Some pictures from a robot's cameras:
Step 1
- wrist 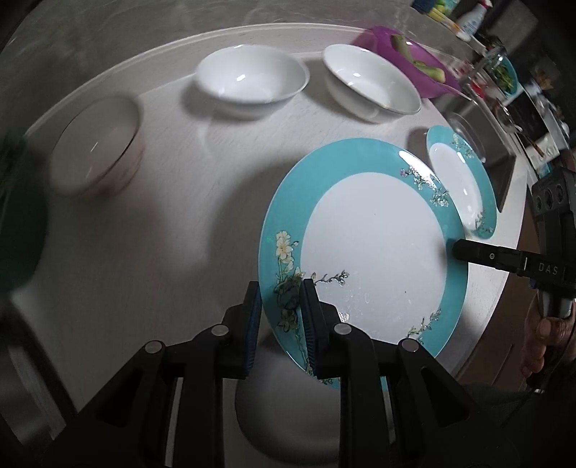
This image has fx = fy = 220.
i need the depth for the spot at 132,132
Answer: approximately 0.18 m
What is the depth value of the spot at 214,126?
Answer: approximately 0.20 m
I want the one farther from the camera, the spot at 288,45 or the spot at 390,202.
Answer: the spot at 288,45
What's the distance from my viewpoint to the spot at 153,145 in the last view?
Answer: approximately 0.18 m
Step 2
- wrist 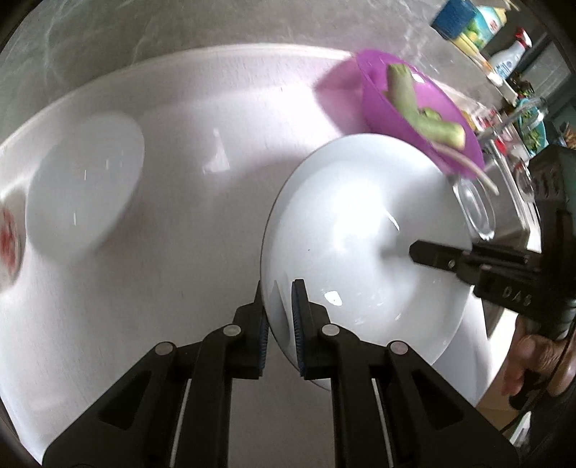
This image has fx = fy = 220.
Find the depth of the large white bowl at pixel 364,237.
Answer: approximately 0.16 m
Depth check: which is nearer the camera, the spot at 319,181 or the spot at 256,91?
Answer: the spot at 319,181
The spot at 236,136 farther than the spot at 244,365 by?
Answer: approximately 0.15 m
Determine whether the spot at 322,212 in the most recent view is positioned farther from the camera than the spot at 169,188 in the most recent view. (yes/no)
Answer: no
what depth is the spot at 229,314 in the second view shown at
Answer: approximately 0.16 m
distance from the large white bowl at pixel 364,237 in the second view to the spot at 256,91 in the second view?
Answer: approximately 0.23 m
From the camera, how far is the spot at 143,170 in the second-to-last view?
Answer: approximately 0.17 m
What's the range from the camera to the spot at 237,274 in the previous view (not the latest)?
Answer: approximately 0.17 m
